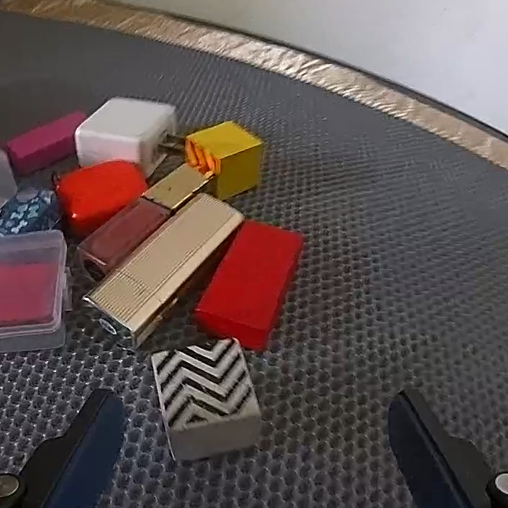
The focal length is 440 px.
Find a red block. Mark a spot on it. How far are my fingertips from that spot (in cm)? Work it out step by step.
Where the fingertips would meet: at (258, 402), depth ≈ 12.9 cm
Red block: at (241, 304), depth ≈ 18.7 cm
Forward = object depth − fingertip depth = 18.7 − 12.9 = 5.8 cm
Right of the fingertips ≈ -0.7 cm
Down from the fingertips ≈ -2.6 cm
Distance = √(forward² + right² + down²) = √(5.8² + (-0.7)² + (-2.6)²) = 6.4 cm
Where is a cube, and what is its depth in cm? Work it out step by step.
Location: (209, 405)
Edge pixels: (161, 409), (253, 390)
Size in the image = √((253 − 161)² + (409 − 390)²) = 94 px
Actual size ≈ 3.1 cm
Distance = focal length × actual size ÷ size in the image = 440 × 3.1 ÷ 94 = 14.5 cm
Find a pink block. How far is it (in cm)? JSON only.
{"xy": [49, 142], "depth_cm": 25.9}
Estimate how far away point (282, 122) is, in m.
0.34
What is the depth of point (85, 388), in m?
0.17
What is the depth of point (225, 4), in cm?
52.9
